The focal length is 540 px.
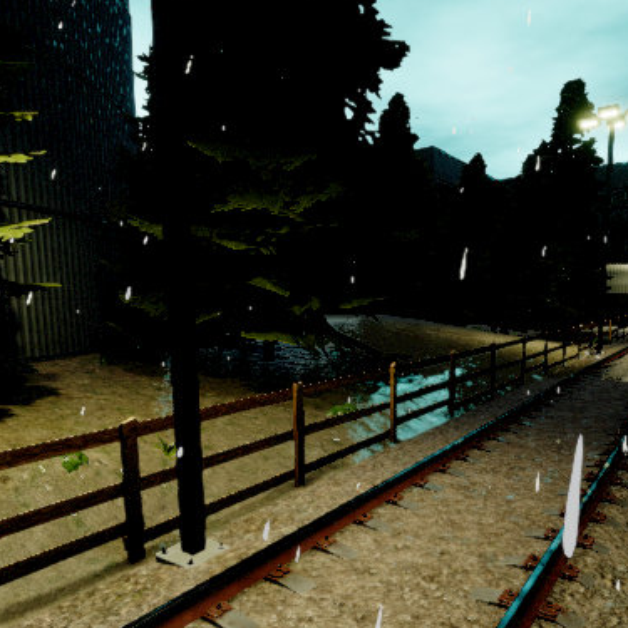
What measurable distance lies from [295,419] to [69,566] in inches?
122

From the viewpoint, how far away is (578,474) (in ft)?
2.76

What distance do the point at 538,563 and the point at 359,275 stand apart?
1093 cm

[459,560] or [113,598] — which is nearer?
[113,598]

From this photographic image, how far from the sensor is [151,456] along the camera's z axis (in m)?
7.39

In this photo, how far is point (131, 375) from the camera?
11139mm

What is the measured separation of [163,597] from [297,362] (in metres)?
9.88

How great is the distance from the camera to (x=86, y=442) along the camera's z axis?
483cm

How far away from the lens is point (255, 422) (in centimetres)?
912

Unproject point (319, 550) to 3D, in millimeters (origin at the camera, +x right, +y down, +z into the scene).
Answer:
(53, 2284, 4907)

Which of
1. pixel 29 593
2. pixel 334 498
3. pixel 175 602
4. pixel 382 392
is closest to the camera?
pixel 175 602

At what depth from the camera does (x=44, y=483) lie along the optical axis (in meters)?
6.09

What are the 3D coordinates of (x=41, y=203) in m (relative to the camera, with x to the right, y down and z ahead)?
(-5.57, -2.16, 11.69)

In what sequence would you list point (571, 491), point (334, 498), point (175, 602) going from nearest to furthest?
point (571, 491)
point (175, 602)
point (334, 498)

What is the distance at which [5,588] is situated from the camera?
465cm

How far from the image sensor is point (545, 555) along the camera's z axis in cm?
423

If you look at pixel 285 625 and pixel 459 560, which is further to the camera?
pixel 459 560

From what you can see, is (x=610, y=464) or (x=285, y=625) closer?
(x=285, y=625)

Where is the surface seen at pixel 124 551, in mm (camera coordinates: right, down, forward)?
(-1947, 2483, 5395)

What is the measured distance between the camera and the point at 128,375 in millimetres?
11111

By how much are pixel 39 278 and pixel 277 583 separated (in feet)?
30.9

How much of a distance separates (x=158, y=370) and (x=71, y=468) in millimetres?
5500

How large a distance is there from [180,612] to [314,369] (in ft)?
31.6
